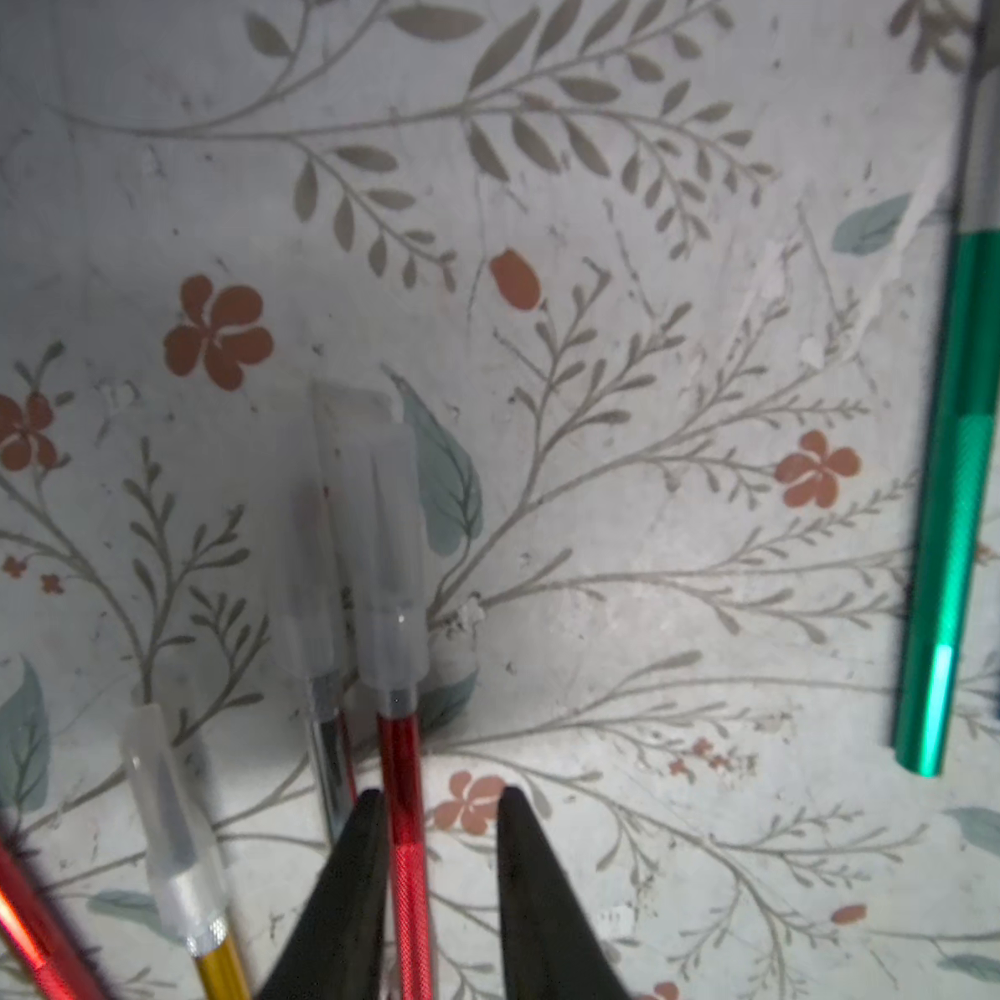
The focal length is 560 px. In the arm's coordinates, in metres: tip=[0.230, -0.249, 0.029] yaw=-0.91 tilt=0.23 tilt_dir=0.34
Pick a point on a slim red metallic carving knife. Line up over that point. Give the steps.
Slim red metallic carving knife: pixel (404, 863)
Where the gripper would land: (430, 767)
Gap right in the picture ≈ -0.006 m
Gap up in the picture ≈ -0.018 m
Picture right, in the arm's axes = (cos(yaw), sin(yaw)) = (cos(-0.91), sin(-0.91)) = (0.614, -0.790)
Picture up, in the arm's axes = (-sin(yaw), cos(yaw)) = (0.790, 0.614)
Move = gap right × picture right + gap up × picture up = -0.006 × (0.614, -0.790) + (-0.018) × (0.790, 0.614) = (-0.018, -0.006) m
Goal = tip + move = (0.230, -0.249) + (-0.018, -0.006) = (0.212, -0.255) m
Distance to move = √((-0.018)² + (-0.006)²) = 0.019 m
Lined up already (within 0.02 m)? 0.019 < 0.02, so yes
